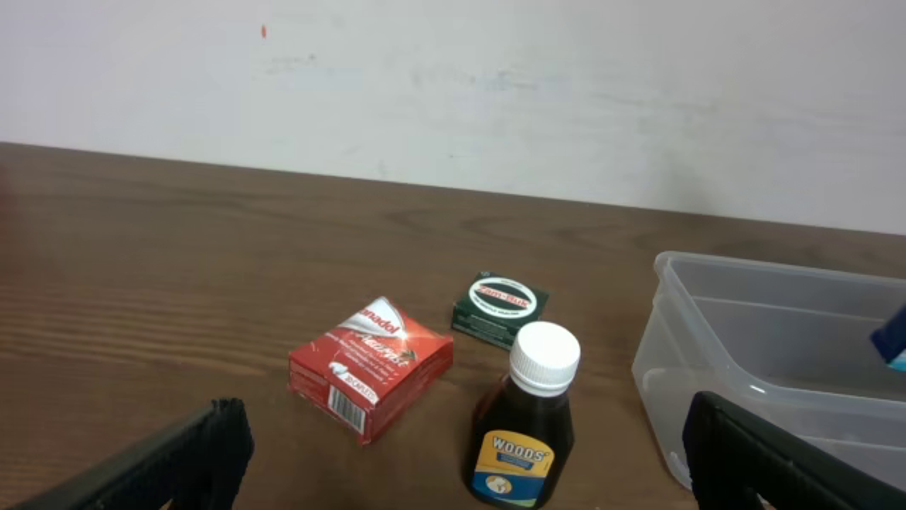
direction to move the white cap at pixel x=545, y=352 to reach the red box at pixel x=363, y=370, left or right: left
The dark green Zam-Buk ointment box at pixel x=501, y=303, compared to the red box at pixel x=363, y=370, appears on the right side in the image.
Keeping the gripper fixed, to line up with it the dark bottle would have to be pushed in this view to the left.
In image terms, the vertical direction the dark bottle must move to reach the white cap at pixel x=545, y=352 is up.
the dark green Zam-Buk ointment box at pixel x=501, y=303 is the destination; in depth from the camera, the white cap at pixel x=545, y=352 goes farther
the on-screen vertical direction for getting the dark bottle to the dark green Zam-Buk ointment box at pixel x=501, y=303 is up
The depth of the dark green Zam-Buk ointment box at pixel x=501, y=303 relative to the dark bottle, from the camera's perspective: farther.
